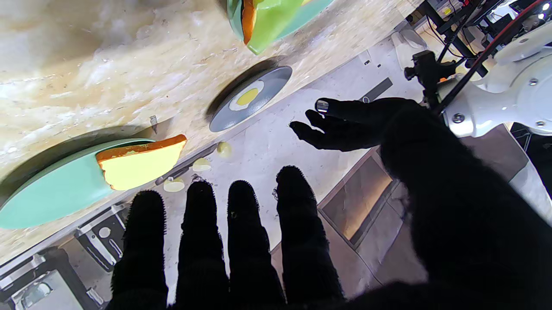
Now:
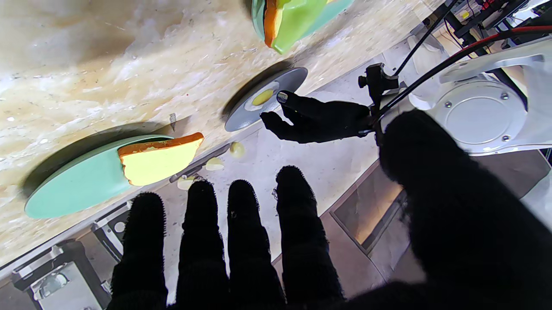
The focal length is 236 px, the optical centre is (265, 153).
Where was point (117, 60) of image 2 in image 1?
[86, 63]
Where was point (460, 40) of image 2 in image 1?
[442, 36]
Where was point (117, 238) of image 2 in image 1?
[102, 243]
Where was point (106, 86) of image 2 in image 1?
[76, 91]
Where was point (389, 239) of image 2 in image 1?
[376, 234]
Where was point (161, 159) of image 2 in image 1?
[144, 162]
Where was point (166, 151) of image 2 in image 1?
[148, 154]
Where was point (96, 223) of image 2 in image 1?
[80, 229]
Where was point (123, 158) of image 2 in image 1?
[101, 163]
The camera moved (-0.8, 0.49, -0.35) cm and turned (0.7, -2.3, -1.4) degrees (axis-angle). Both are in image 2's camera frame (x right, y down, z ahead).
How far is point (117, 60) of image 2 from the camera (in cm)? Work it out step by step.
In image 1: (86, 63)
Lens distortion: small
Corrected for the turn = (86, 63) rotated by (-0.7, 2.3, 1.4) degrees = (103, 65)
Parallax in x = 103 - 117 = -14 px
Pixels from centre = 103 - 265 = -162 px
Depth = (focal length × move right - pixels from centre × move ahead) / parallax = (236 × (-0.8) - (-162) × (-0.35)) / (-14) = (-188.8 - 56.7) / (-14) = -245.5 / (-14) = 17.5 cm
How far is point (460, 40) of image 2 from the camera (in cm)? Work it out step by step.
In image 1: (442, 36)
Lens distortion: small
Corrected for the turn = (442, 36) rotated by (-0.7, 2.3, 1.4) degrees = (459, 40)
Parallax in x = 459 - 460 = -1 px, too small to triangulate
Depth ≈ 108.3 cm
